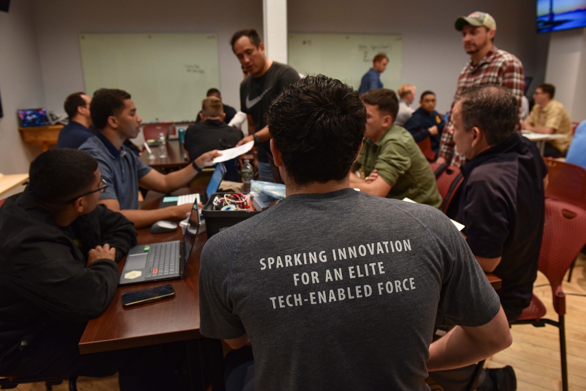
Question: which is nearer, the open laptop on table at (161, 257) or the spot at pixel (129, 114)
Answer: The open laptop on table at (161, 257).

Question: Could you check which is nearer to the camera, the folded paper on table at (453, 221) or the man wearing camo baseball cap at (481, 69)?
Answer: The folded paper on table.

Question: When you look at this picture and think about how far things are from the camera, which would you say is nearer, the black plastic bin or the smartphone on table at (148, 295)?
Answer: The smartphone on table.

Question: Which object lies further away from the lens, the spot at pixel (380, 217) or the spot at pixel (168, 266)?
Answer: The spot at pixel (168, 266).

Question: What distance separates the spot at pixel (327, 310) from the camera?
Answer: 85 centimeters.

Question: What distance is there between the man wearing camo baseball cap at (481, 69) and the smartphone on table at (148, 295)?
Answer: 212 centimeters.

